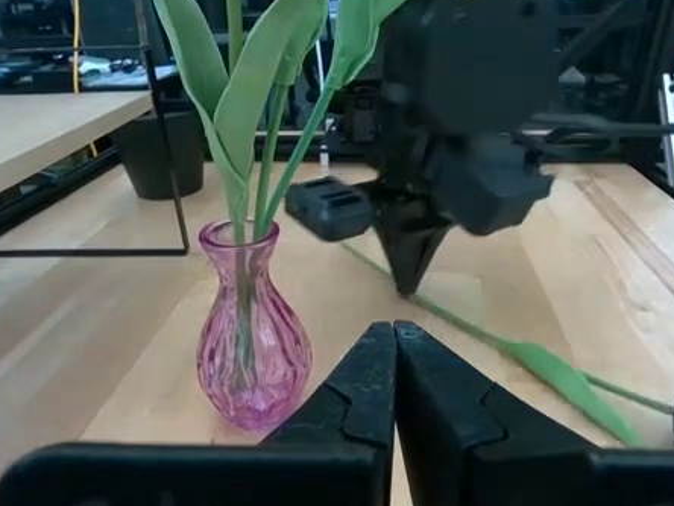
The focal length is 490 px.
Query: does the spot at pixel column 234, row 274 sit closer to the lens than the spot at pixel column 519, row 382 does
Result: Yes
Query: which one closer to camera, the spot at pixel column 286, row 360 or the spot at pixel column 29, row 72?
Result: The spot at pixel column 286, row 360
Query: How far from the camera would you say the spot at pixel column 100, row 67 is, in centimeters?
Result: 218.0 cm
